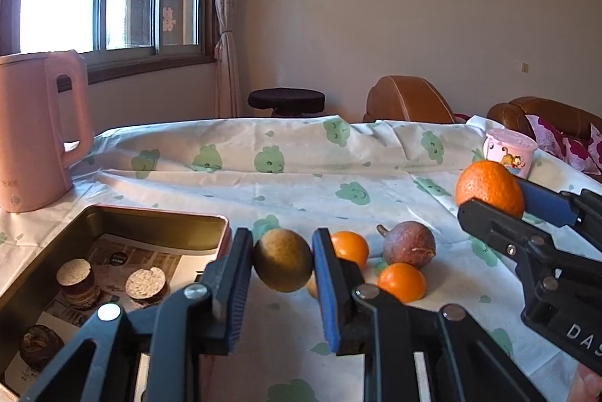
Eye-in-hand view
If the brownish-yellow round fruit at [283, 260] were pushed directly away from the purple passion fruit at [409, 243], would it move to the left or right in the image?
Left.

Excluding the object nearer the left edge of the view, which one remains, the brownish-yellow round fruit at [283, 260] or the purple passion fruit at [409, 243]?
The purple passion fruit.

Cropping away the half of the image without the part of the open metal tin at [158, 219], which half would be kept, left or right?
Left.

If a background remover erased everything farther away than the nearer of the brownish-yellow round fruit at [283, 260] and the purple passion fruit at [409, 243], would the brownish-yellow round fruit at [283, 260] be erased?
No.

